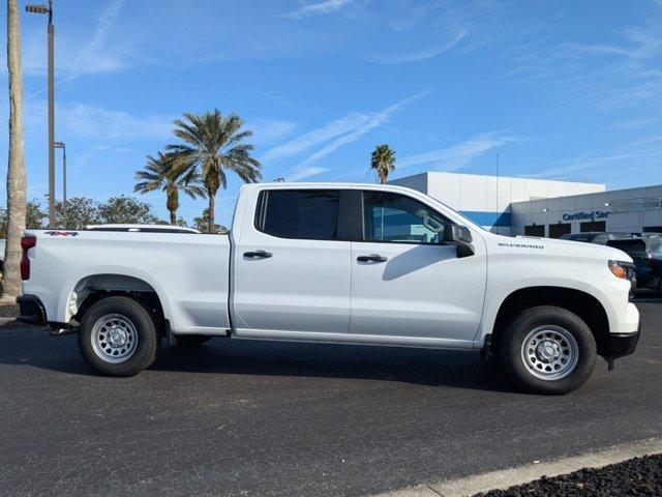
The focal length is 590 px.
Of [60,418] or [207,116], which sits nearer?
[60,418]

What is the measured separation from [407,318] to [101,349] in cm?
316

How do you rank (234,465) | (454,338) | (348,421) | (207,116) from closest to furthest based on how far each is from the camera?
(234,465) < (348,421) < (454,338) < (207,116)

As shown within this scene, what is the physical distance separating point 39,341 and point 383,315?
5.59 m

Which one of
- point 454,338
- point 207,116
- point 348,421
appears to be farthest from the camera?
point 207,116

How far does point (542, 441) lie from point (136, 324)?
3997 mm

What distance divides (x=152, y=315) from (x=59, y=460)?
2.29m

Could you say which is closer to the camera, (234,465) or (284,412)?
(234,465)

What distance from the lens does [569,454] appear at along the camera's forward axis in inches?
160

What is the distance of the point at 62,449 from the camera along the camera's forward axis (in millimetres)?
4176

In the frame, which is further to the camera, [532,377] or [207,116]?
[207,116]

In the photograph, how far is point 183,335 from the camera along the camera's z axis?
22.3ft

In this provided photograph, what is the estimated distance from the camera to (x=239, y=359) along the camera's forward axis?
713cm

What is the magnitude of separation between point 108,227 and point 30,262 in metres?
1.11

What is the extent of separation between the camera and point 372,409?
5102mm

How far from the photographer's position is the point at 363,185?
596 centimetres

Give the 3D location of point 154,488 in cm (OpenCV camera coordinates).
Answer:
(-106, 144, 356)

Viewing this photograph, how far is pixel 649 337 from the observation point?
8859mm

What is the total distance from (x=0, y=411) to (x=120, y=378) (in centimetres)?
126

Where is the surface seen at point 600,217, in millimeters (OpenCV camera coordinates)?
(21064, -2385, 46219)

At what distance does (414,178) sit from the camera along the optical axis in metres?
54.1

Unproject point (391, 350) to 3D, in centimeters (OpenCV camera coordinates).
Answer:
(79, 133, 770)

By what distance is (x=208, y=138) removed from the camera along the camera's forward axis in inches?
1229
